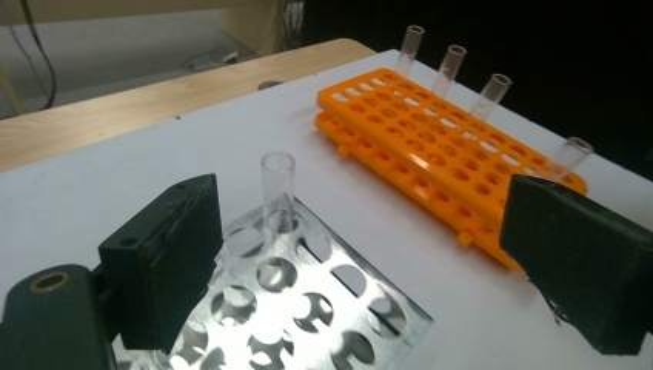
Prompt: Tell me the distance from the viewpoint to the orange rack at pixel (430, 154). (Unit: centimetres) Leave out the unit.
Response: 29.0

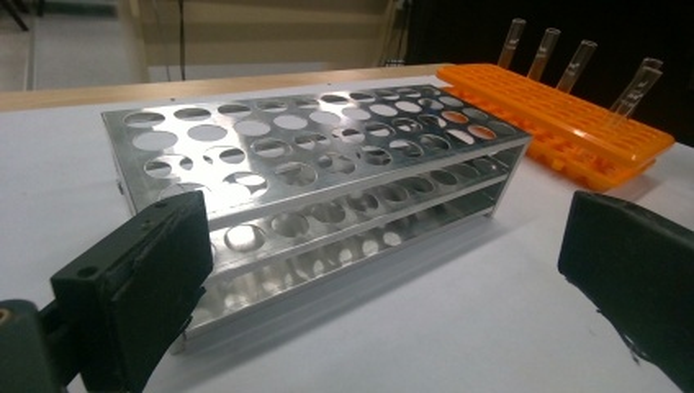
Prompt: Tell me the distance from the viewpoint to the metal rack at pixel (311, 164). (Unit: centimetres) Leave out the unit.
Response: 17.1

